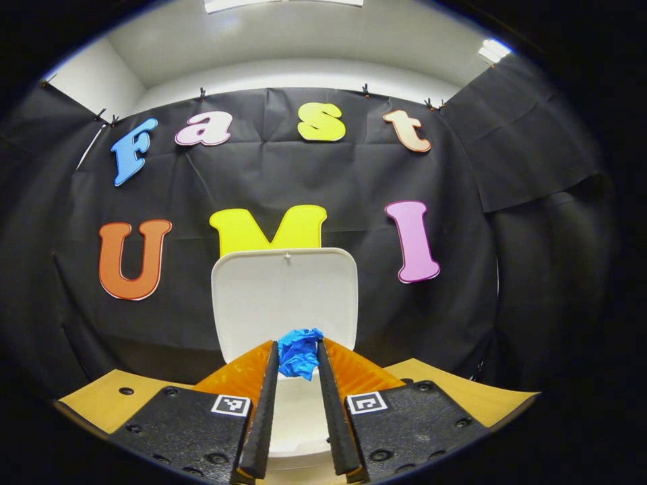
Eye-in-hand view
Prompt: Which lies at a shorter distance from the camera: point (453, 130) or point (232, 245)?
Response: point (232, 245)

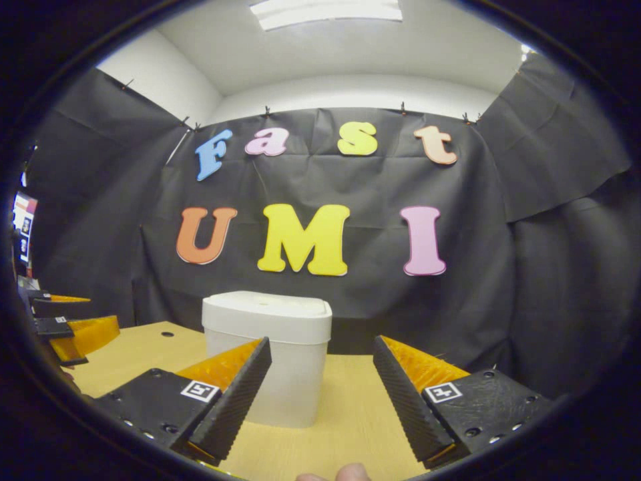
Prompt: Which lies at a shorter distance from the camera: point (375, 288) or point (254, 119)?
Response: point (375, 288)

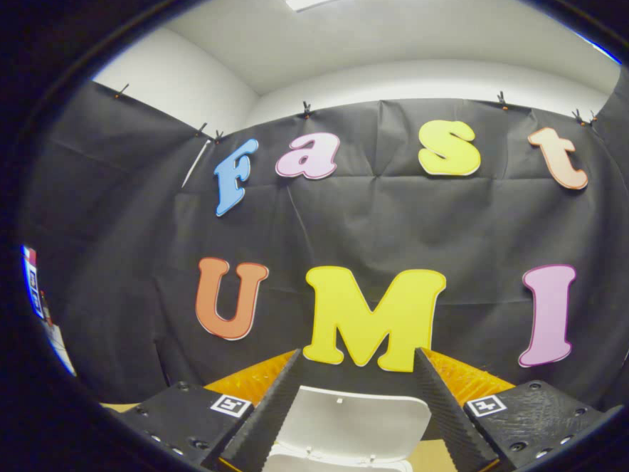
Prompt: Which lies at a shorter distance from the camera: point (446, 334) or point (301, 191)?
Response: point (446, 334)

